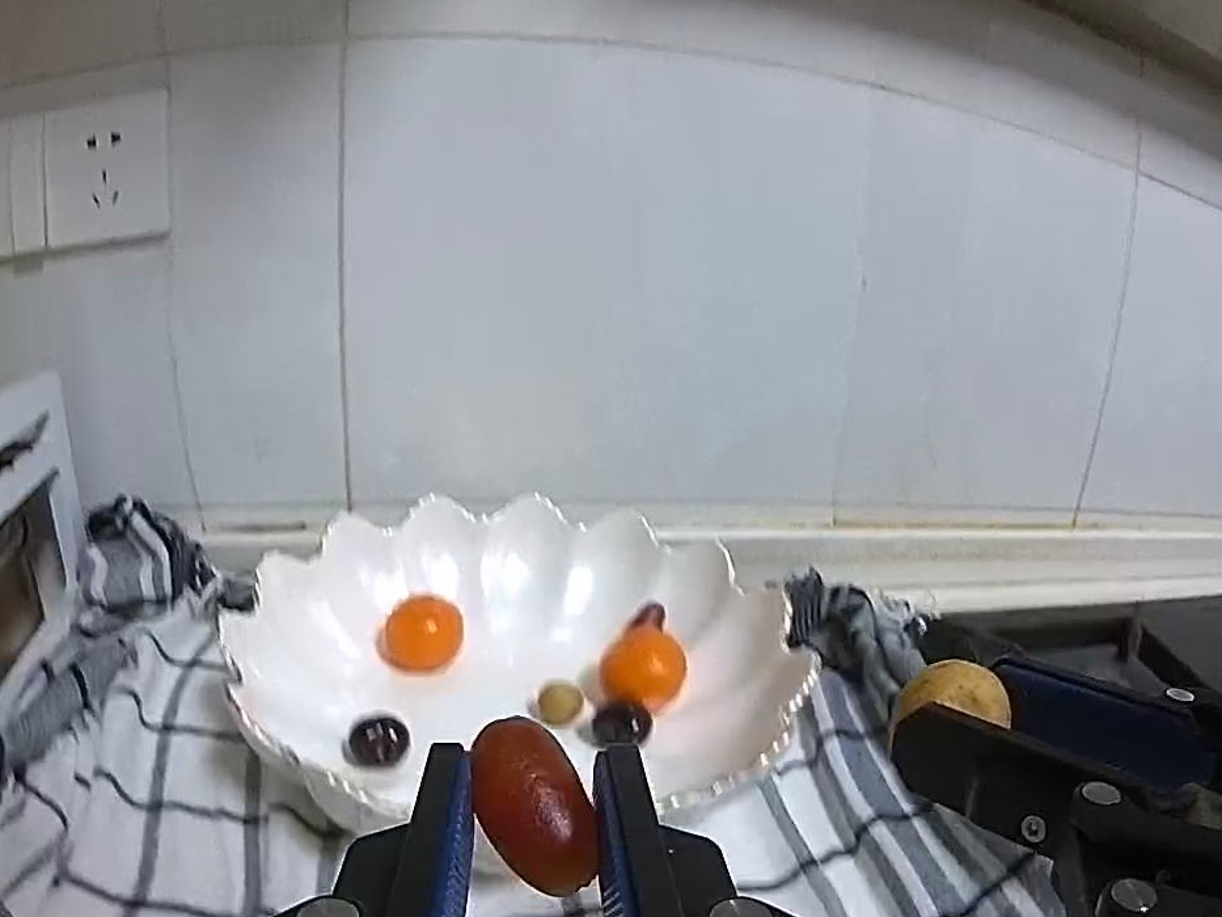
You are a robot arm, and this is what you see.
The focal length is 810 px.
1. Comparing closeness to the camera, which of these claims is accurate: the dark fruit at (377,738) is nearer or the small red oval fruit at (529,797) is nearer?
the small red oval fruit is nearer
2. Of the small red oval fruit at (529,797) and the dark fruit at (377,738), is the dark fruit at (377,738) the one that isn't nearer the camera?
yes
